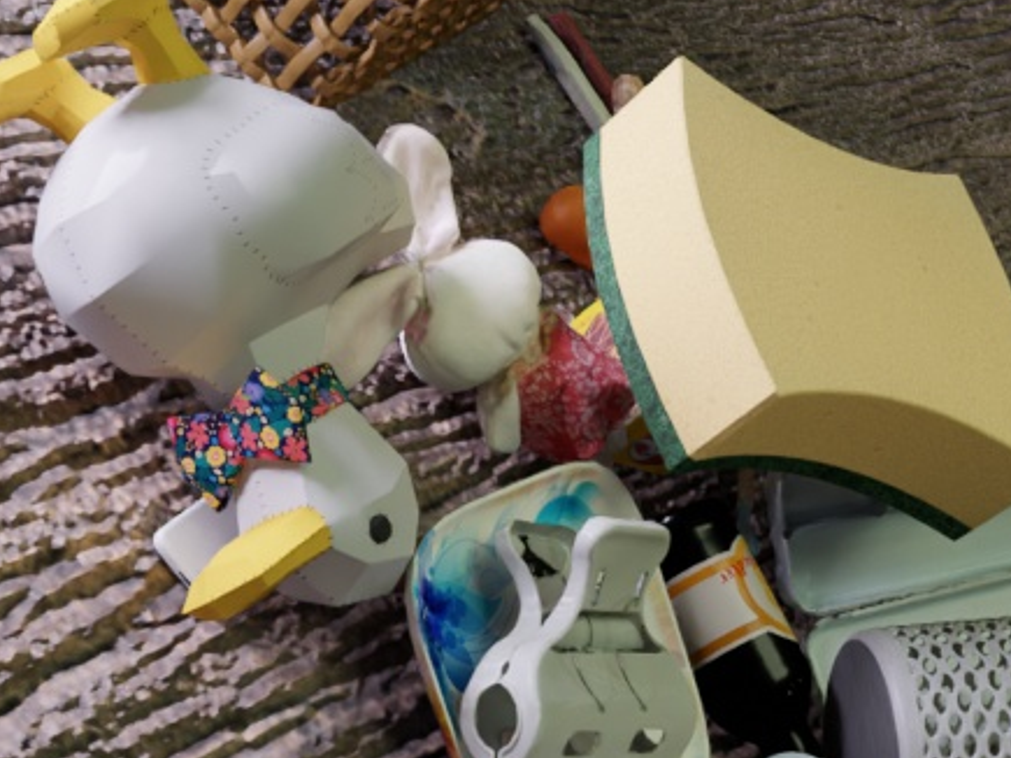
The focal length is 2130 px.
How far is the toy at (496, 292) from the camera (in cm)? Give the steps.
Edge pixels: (377, 146), (638, 438)
Actual size ~ 19.5 cm
Apparent size = sqrt((638 - 377)**2 + (438 - 146)**2) = 392 px
Distance from the camera = focal length * actual size / apparent size = 2130 * 19.5 / 392 = 106.0 cm
